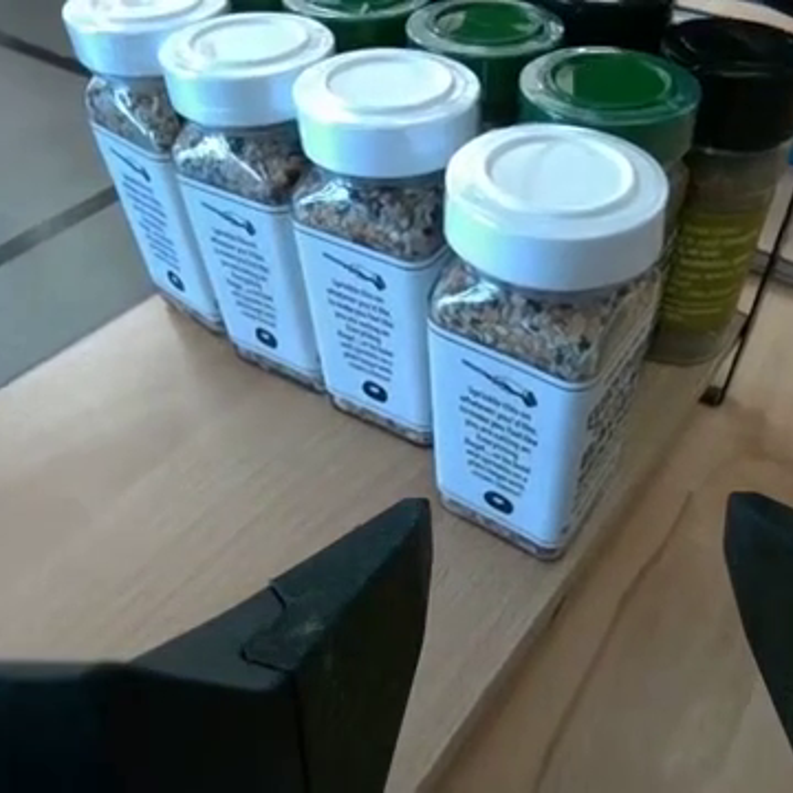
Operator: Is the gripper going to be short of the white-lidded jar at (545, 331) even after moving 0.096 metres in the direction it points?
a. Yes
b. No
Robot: b. No
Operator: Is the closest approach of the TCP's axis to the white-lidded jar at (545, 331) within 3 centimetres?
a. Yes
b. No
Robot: a. Yes
